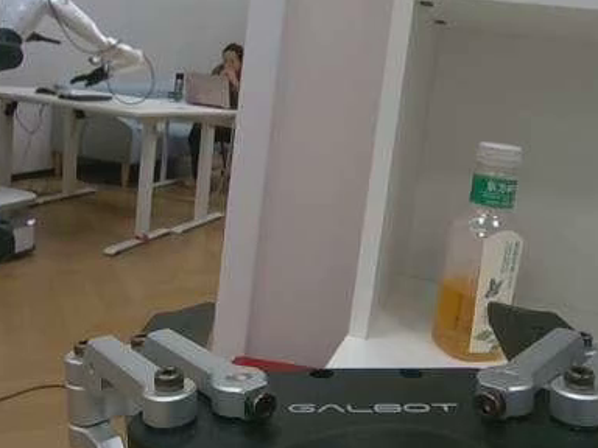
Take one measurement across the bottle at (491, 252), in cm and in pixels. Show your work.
Actual span ≈ 6.5 cm
Opposite edges: (448, 245), (518, 258)
Span in pixels = √((518 - 448)² + (258 - 245)²) = 71 px
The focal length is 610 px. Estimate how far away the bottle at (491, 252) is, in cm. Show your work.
Depth = focal length × actual span / span in pixels = 610 × 6.5 / 71 = 55.8 cm
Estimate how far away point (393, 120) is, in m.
0.56
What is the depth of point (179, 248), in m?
3.35
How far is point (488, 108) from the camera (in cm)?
76.6
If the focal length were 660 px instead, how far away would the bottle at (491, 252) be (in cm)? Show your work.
Depth = focal length × actual span / span in pixels = 660 × 6.5 / 71 = 60.4 cm
